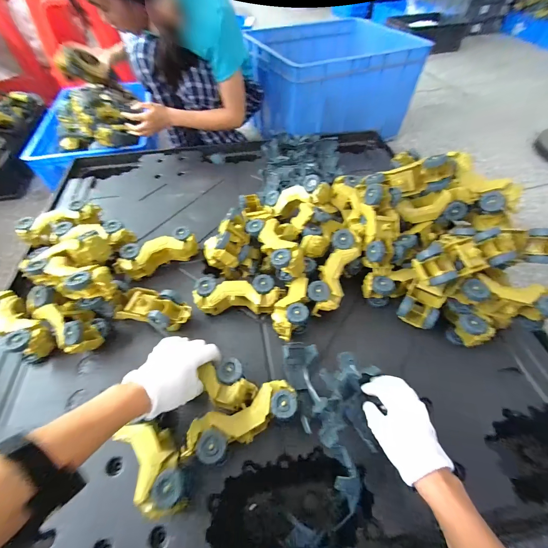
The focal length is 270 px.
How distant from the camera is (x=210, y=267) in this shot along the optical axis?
61.0cm

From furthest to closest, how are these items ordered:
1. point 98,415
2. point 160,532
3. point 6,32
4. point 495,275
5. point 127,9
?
point 6,32, point 127,9, point 495,275, point 160,532, point 98,415

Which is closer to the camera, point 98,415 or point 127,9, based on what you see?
point 98,415

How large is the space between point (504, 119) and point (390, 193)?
1142mm

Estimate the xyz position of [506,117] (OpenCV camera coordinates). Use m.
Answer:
(1.015, -0.681, 1.173)

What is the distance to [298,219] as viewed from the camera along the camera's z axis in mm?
551

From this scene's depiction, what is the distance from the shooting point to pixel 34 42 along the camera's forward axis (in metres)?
1.292

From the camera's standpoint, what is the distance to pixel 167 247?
578 millimetres

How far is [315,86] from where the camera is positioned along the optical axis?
873mm

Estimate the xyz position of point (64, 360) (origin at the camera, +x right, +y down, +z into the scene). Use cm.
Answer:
(-39.3, 16.1, 50.5)

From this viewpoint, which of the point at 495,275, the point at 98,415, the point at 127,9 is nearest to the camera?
the point at 98,415

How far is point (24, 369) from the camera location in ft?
1.588

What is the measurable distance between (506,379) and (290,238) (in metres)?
0.469

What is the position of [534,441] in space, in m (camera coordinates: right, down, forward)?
(0.495, 0.317, 0.510)

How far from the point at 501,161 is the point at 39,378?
1.584 m

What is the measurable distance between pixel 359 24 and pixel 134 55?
0.958 meters

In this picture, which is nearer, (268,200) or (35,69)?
(268,200)

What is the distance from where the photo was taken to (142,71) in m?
0.757

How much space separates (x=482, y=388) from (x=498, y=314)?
129 mm

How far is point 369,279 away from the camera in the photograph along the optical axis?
1.737 feet

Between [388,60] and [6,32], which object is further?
[6,32]

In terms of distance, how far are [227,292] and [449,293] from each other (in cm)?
40.1

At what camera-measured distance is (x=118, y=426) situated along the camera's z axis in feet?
0.978
